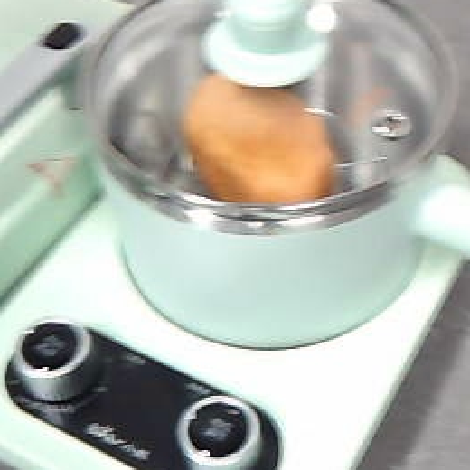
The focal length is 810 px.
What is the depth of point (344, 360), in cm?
37.7
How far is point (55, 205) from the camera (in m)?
0.405
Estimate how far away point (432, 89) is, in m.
0.348
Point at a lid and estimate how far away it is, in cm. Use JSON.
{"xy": [266, 20], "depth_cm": 31.4}
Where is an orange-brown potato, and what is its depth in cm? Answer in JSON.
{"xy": [263, 150], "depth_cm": 34.0}
